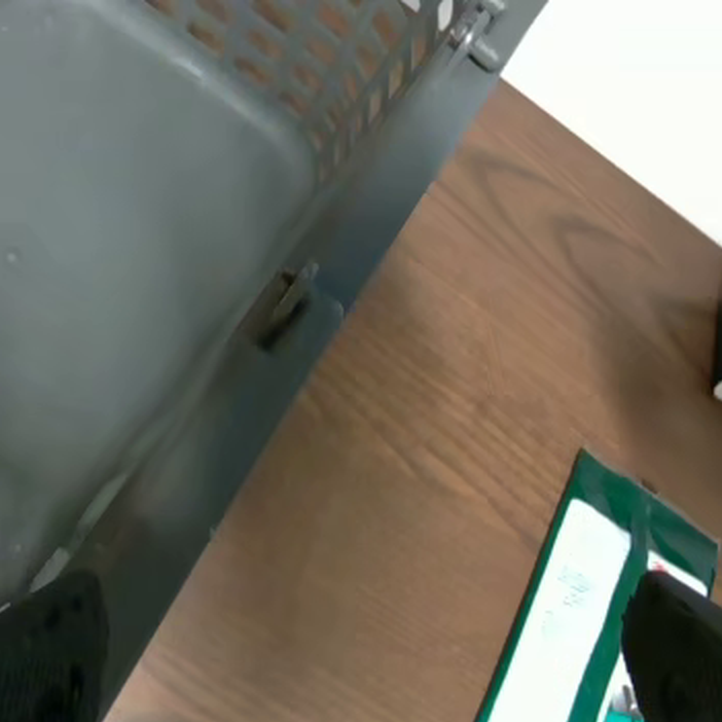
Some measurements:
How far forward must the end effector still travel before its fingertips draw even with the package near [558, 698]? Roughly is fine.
approx. 22 cm
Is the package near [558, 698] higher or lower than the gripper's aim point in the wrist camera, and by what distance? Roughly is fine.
30 cm down
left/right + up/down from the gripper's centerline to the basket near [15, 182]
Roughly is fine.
20 cm left and 0 cm up
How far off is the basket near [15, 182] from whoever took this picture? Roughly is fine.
approx. 38 cm
